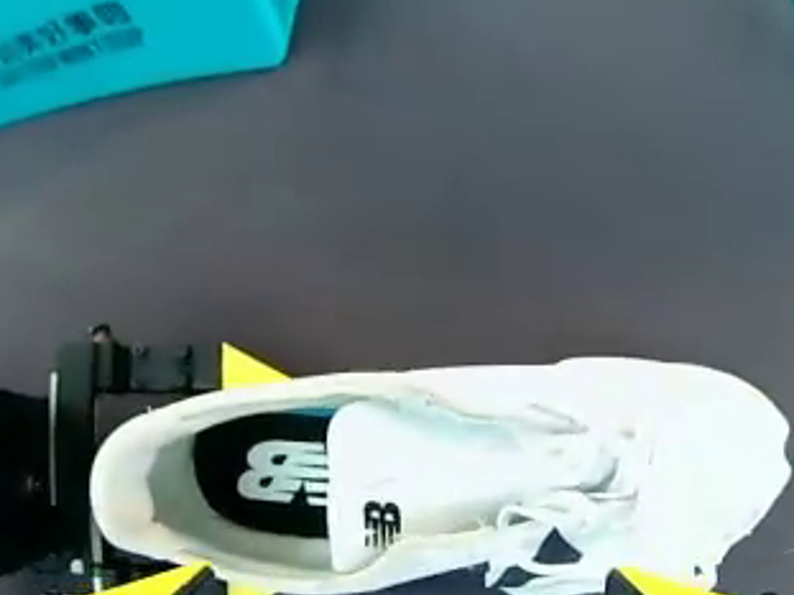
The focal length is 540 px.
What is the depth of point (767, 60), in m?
0.279
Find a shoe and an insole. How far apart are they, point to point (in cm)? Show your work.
Shoe: pixel (560, 476), depth ≈ 17.6 cm
Insole: pixel (264, 463), depth ≈ 22.5 cm
Offset in the image plane ≈ 11.5 cm
Depth offset = 22.5 − 17.6 = 4.9 cm
Straight-line distance = √(offset in the image plane² + depth offset²) = √(11.5² + 4.9²) = 12.5 cm
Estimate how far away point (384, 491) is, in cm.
16.0
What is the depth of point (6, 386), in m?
0.282
